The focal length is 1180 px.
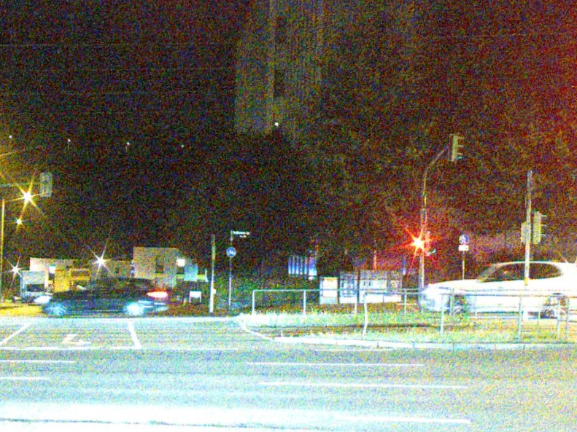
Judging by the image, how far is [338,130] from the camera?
5481 cm

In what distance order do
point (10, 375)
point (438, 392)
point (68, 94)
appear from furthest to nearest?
1. point (68, 94)
2. point (10, 375)
3. point (438, 392)

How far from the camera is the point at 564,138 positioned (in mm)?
52779

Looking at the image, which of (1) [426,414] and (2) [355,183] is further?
(2) [355,183]

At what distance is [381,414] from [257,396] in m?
2.00

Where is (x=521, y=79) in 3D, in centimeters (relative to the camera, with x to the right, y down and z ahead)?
(1059, -589, 5490)

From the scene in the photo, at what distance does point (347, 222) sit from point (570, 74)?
1198 centimetres

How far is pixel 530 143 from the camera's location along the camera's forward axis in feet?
175

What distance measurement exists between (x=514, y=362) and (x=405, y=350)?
9.88 ft

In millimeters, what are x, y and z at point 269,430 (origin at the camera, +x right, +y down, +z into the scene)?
(-197, 2094, 11963)

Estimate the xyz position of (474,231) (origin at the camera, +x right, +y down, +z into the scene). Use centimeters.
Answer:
(915, 74, 5911)

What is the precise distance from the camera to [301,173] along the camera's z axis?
59.9 meters

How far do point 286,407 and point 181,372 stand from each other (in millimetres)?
4489

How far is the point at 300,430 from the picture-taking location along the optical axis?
12076 mm

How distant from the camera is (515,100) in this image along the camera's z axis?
54.2 m

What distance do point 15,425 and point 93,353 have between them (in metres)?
10.4

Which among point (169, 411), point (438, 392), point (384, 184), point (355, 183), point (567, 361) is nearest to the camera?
point (169, 411)

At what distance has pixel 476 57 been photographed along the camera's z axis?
54.7 m

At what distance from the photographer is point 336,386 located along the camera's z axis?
1665 centimetres

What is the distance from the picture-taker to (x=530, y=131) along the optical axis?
5317 cm

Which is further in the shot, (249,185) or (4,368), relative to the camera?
(249,185)

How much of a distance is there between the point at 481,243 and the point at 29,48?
130ft

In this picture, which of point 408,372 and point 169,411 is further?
point 408,372
